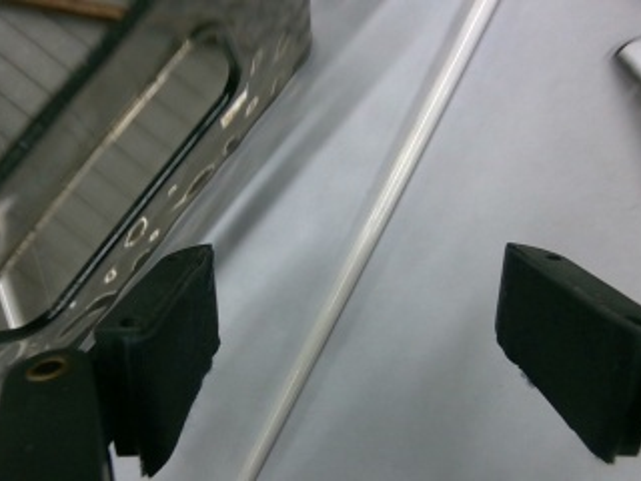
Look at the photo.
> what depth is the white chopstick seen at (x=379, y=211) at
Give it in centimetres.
14.4cm
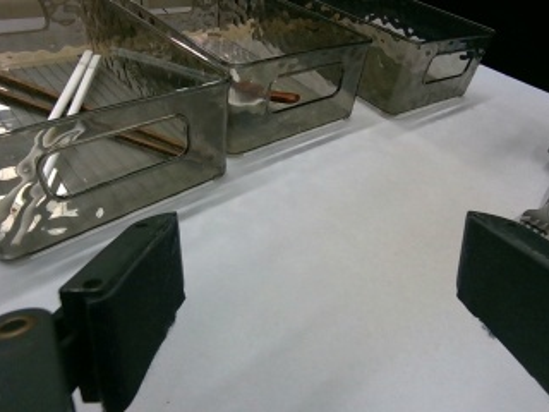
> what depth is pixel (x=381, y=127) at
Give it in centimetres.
36.8cm
